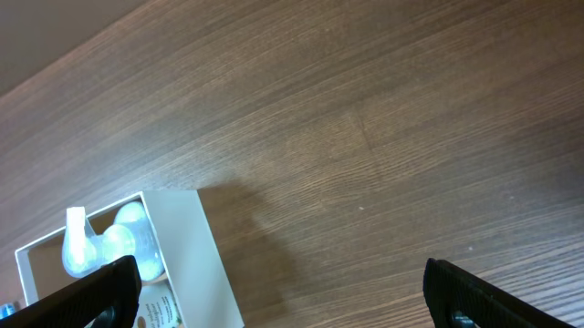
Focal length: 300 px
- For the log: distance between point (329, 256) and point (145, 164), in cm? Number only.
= 28.5
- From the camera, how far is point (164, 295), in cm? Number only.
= 29.2
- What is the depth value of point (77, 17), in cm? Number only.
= 42.6
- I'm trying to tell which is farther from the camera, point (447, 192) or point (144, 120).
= point (144, 120)
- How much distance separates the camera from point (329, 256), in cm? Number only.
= 35.0
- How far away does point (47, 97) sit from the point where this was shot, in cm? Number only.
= 47.8
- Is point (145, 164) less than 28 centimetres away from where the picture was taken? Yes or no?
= no
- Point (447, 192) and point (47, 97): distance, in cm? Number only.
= 60.5
